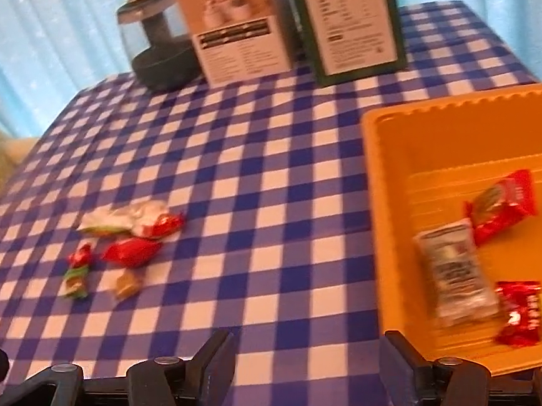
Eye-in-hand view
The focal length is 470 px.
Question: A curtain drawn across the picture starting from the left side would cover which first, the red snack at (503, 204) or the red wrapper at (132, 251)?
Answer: the red wrapper

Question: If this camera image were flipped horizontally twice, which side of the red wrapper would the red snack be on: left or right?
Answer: right

